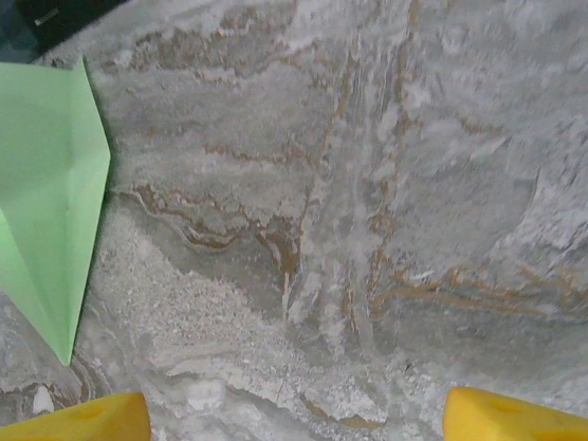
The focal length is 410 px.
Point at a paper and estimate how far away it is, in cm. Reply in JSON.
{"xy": [38, 177], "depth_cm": 27.8}
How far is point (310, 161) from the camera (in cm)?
20.4
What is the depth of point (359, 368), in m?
0.180
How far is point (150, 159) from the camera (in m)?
0.253
